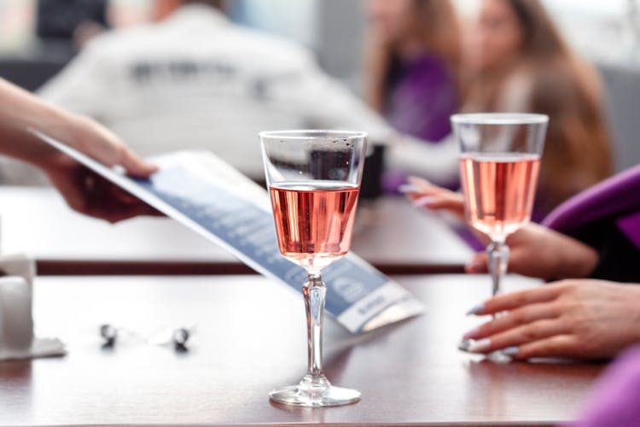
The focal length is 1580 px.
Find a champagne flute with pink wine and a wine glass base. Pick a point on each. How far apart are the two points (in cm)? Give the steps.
Champagne flute with pink wine: at (314, 231), depth ≈ 111.2 cm
Wine glass base: at (315, 394), depth ≈ 112.2 cm
Offset in the image plane ≈ 11.6 cm
Depth offset = 112.2 − 111.2 = 1.0 cm
Total distance = √(offset in the image plane² + depth offset²) = √(11.6² + 1.0²) = 11.6 cm
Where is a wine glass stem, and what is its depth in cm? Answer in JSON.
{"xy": [314, 320], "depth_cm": 112.3}
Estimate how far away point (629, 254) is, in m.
1.47
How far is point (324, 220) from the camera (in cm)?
111.2
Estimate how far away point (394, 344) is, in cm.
130.6
